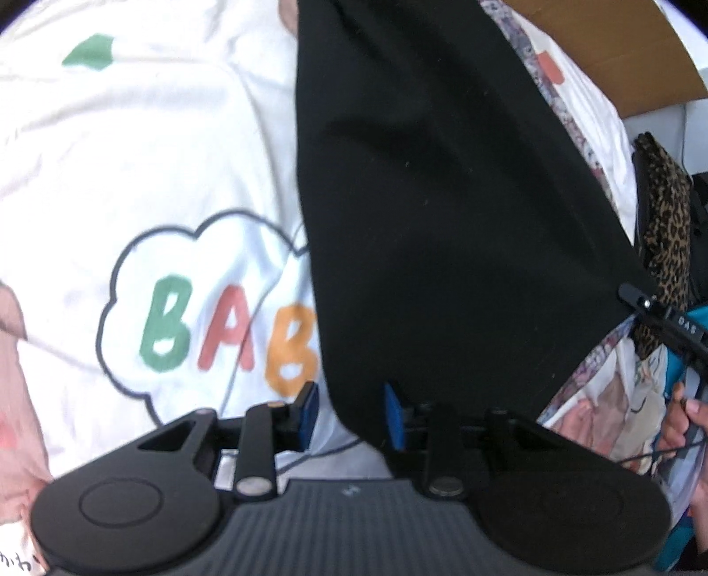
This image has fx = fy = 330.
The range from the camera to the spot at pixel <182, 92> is 14.0 centimeters.
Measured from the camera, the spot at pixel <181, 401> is 14.6 centimeters away.
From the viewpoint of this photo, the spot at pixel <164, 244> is 14.2 centimeters away.
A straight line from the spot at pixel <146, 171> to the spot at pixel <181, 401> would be 12.2 centimeters long.
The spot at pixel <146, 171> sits 13.6 centimeters from the camera.
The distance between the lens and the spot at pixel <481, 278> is 19.9 centimeters.
